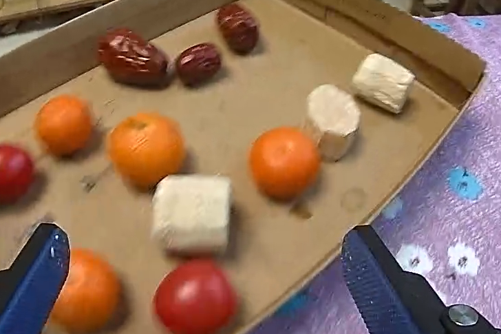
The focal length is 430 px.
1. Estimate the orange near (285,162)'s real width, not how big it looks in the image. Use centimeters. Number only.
3.3
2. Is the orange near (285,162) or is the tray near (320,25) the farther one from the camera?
tray
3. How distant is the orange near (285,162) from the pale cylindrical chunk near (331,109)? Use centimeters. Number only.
4.5
